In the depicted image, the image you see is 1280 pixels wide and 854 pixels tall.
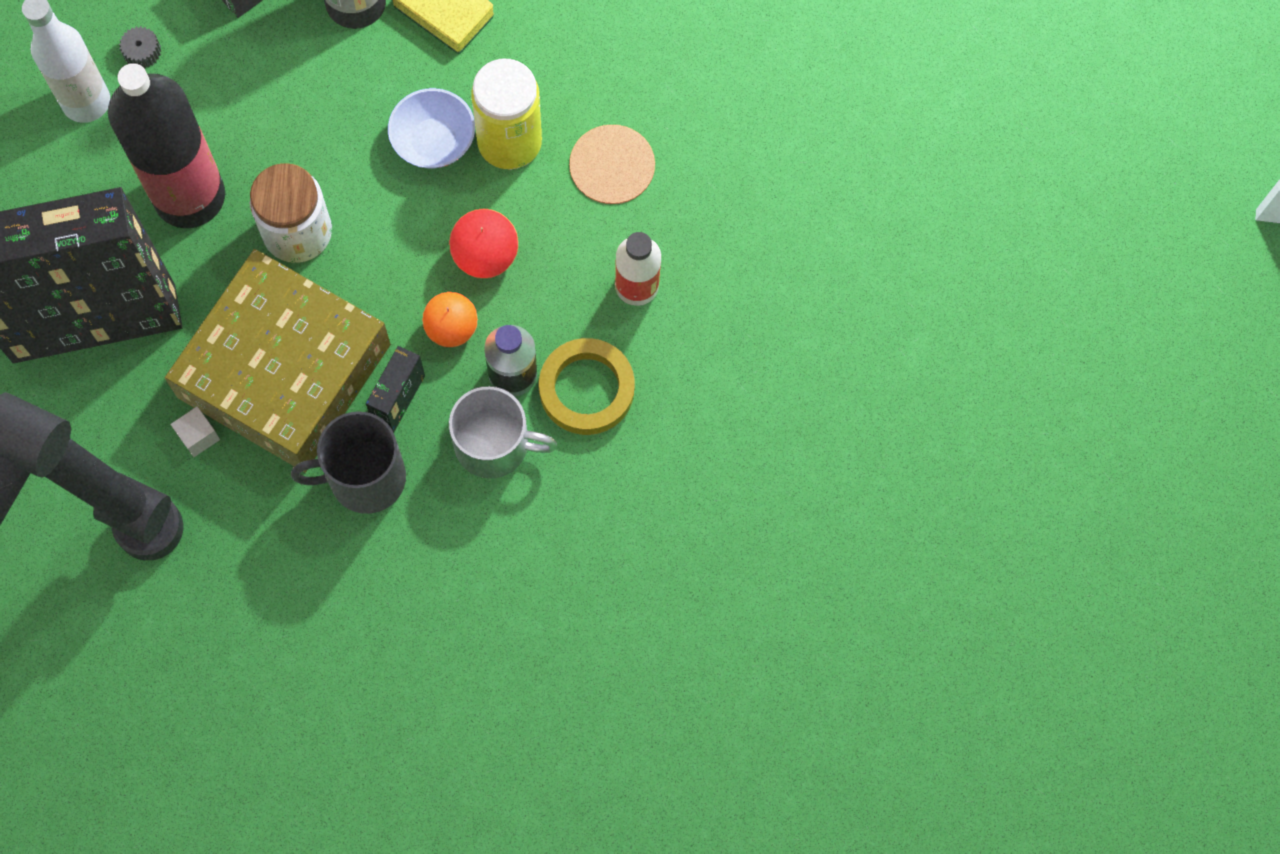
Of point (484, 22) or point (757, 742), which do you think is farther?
point (484, 22)

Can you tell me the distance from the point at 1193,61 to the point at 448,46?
0.928 meters

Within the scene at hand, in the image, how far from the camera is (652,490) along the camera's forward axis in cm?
234.6

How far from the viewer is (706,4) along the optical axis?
2.532 meters

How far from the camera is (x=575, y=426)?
2.341 meters

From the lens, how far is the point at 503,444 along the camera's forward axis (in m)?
2.354

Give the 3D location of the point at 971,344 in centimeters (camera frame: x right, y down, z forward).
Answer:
(39.5, -9.8, 240.6)

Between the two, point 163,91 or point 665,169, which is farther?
point 665,169

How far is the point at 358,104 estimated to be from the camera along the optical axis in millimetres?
2482

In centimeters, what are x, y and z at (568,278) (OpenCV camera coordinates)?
(-8.6, -17.8, 242.1)

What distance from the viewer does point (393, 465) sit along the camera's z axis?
7.333 ft

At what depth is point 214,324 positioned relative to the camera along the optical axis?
2.313 meters

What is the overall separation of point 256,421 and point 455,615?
1.030 feet

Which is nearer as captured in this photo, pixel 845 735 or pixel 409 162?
pixel 845 735

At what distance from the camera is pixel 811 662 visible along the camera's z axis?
2.290 meters

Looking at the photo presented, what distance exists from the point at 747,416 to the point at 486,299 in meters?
0.341

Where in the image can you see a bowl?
[431,128]

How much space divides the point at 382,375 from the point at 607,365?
10.58 inches

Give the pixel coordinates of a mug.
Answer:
(493, 433)
